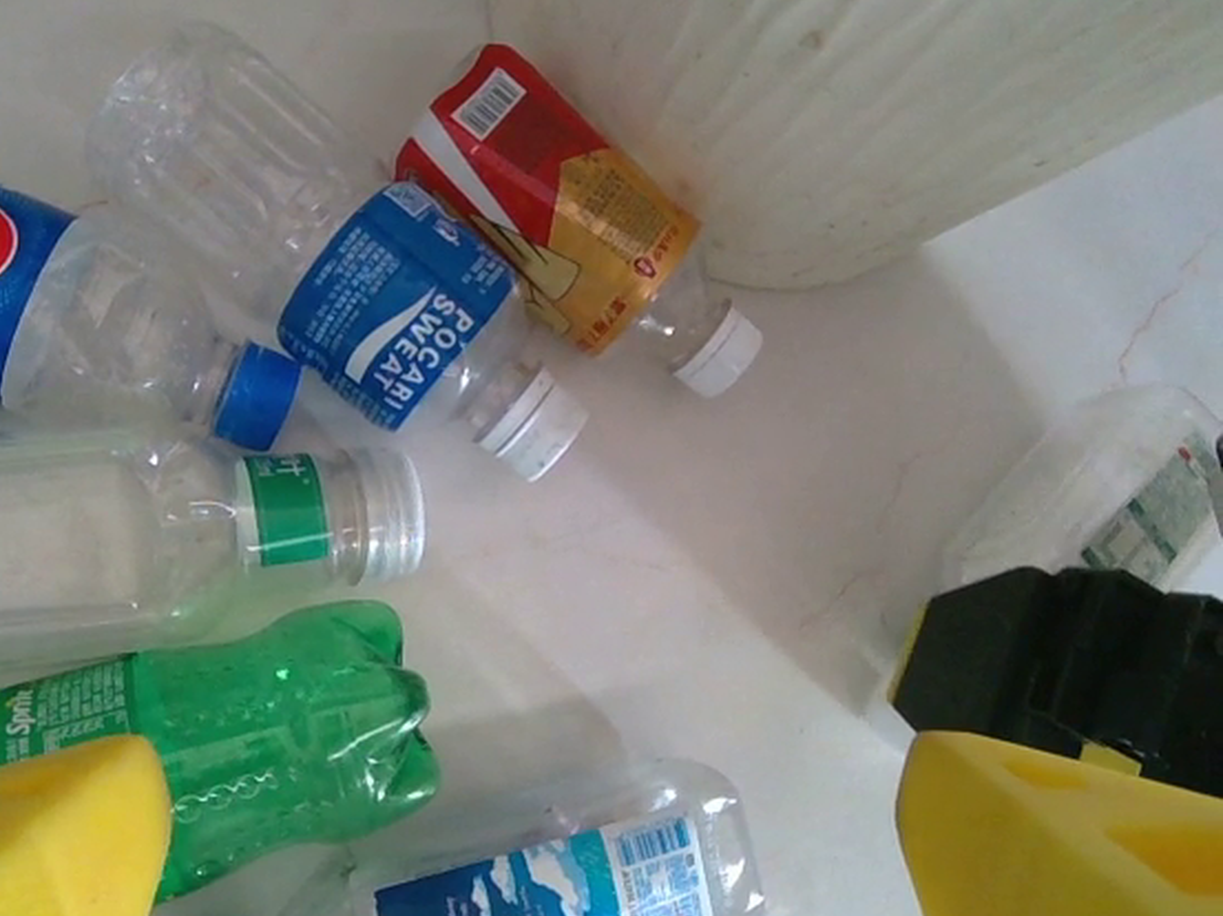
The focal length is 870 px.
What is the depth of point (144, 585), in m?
0.212
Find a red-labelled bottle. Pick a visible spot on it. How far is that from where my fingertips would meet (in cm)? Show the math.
Where the fingertips would meet: at (531, 780), depth ≈ 9.4 cm
Red-labelled bottle: at (549, 202), depth ≈ 26.3 cm
Ahead = object depth - fingertip depth = 26.3 - 9.4 = 16.9 cm
Right of the fingertips ≈ 0.8 cm
Down from the fingertips ≈ -11.2 cm
Distance = √(ahead² + right² + down²) = √(16.9² + 0.8² + (-11.2)²) = 20.3 cm
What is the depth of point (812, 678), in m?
0.317
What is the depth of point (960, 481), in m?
0.356
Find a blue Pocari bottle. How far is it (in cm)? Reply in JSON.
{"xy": [394, 326], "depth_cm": 23.7}
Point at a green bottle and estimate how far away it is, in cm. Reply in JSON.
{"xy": [186, 735], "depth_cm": 20.2}
